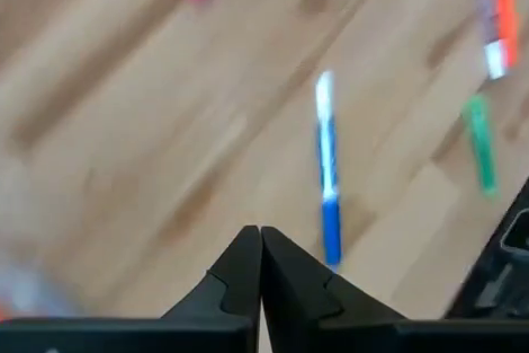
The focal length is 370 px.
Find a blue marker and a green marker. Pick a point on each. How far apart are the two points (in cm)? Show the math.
Blue marker: at (324, 85), depth ≈ 27.3 cm
Green marker: at (477, 106), depth ≈ 31.5 cm
Offset across the image ≈ 14.6 cm
Depth offset = 31.5 − 27.3 = 4.2 cm
Straight-line distance = √(offset across the image² + depth offset²) = √(14.6² + 4.2²) = 15.2 cm
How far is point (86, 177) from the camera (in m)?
0.228
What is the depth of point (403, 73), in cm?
29.4
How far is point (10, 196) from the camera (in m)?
0.216
